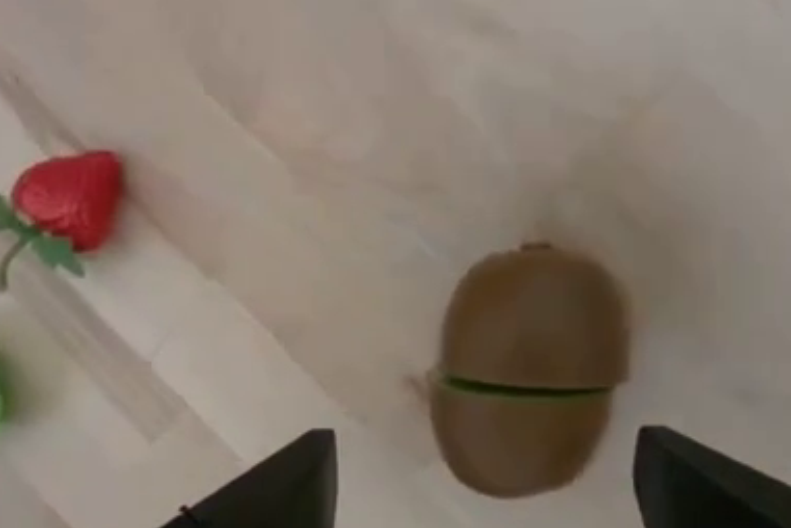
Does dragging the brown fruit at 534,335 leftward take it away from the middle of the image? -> no
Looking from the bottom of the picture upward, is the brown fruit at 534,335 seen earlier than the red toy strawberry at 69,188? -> yes
